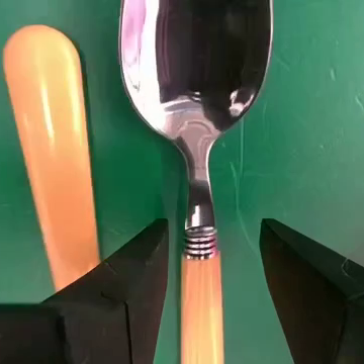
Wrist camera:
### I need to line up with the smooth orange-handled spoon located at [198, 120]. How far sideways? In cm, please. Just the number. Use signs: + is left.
+0.8

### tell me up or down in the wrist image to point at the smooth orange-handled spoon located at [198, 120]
up

